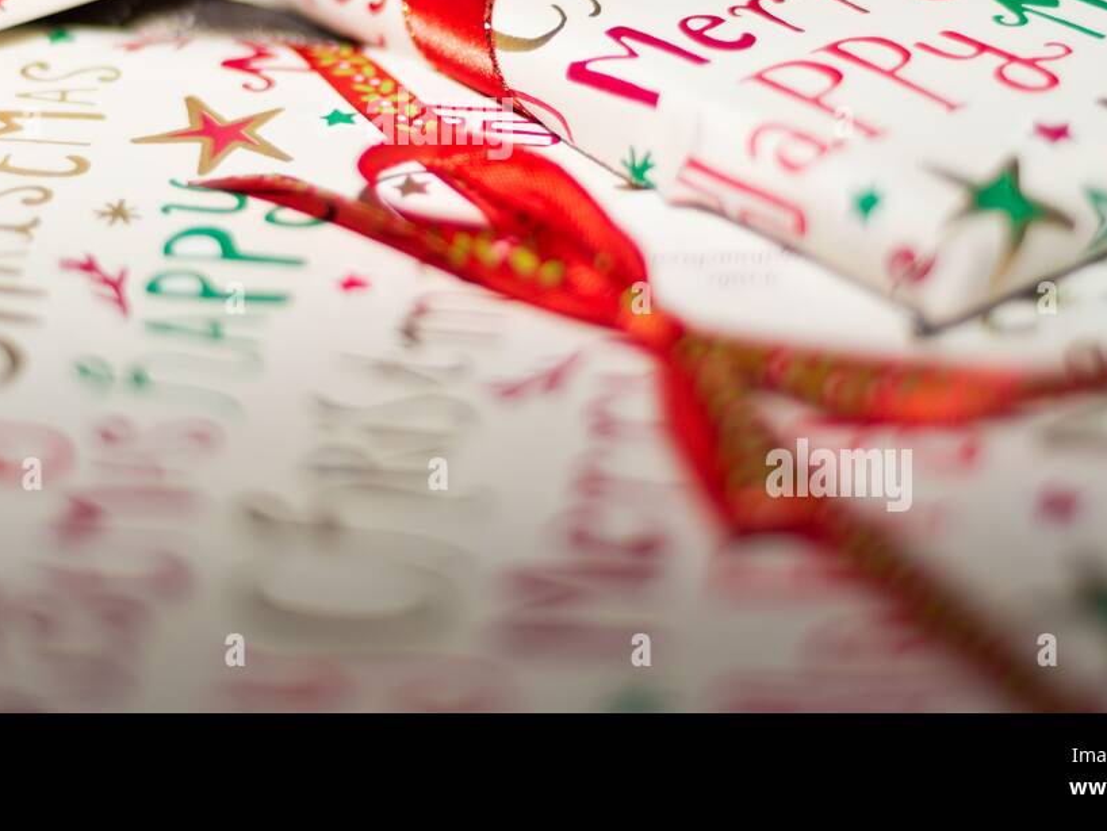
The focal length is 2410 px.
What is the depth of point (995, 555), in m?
0.34
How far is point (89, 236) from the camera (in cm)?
38.2
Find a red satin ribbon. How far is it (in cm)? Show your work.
Pixel: (696, 368)
Edges: (301, 52), (1083, 699)
Span in the image = sqrt((1083 - 301)^2 + (699 - 52)^2) = 1015 px
Actual span: about 15.0 cm
Depth = focal length * actual span / span in the image = 2410 * 15.0 / 1015 = 35.6 cm
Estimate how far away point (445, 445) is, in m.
0.35
